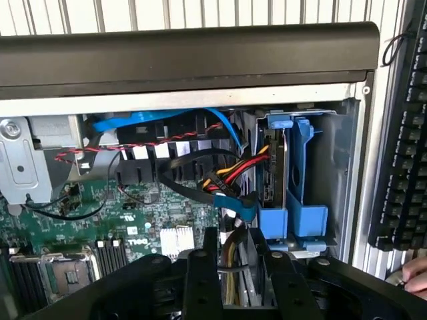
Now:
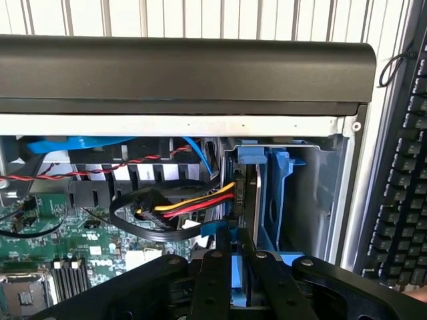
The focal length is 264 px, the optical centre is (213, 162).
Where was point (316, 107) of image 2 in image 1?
[332, 76]
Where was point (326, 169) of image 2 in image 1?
[341, 133]
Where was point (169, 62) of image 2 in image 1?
[214, 46]
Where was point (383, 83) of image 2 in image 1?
[387, 62]
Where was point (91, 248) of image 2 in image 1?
[128, 228]
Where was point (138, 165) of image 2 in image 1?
[176, 143]
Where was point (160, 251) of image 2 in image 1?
[191, 228]
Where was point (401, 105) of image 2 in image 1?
[404, 81]
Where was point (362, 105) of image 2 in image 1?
[370, 72]
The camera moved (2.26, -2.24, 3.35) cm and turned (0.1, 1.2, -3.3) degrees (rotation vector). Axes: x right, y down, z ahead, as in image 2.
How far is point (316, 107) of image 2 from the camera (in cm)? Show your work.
Match in image 1: (332, 76)
Lens distortion: small
With the camera's turn undone = (332, 76) rotated by (-0.1, -1.2, 3.3) degrees = (330, 84)
Parallax in y = 84 - 107 = -23 px
Pixels from centre = 84 - 162 = -78 px
Depth = (focal length * move down - pixels from centre * move ahead) / parallax = (264 * (-2.24) - (-78) * 3.35) / (-23) = (-591.36 - (-261.3)) / (-23) = -330.06 / (-23) = 14.4 cm
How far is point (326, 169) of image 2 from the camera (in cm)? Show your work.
Match in image 1: (341, 133)
Lens distortion: small
With the camera's turn undone = (341, 133) rotated by (-0.1, -1.2, 3.3) degrees = (336, 141)
Parallax in y = 141 - 169 = -28 px
Pixels from centre = 141 - 162 = -21 px
Depth = (focal length * move down - pixels from centre * move ahead) / parallax = (264 * (-2.24) - (-21) * 3.35) / (-28) = (-591.36 - (-70.35)) / (-28) = -521.01 / (-28) = 18.6 cm
